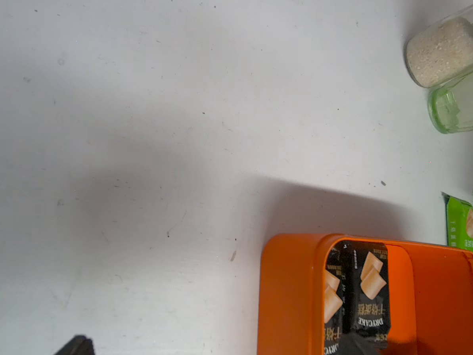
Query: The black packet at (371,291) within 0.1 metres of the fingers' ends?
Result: no
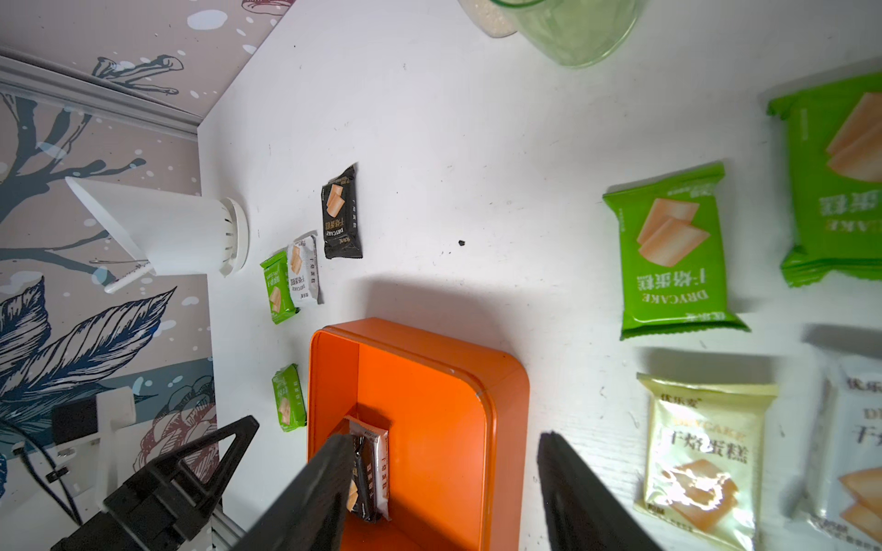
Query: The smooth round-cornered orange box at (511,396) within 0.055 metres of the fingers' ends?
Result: no
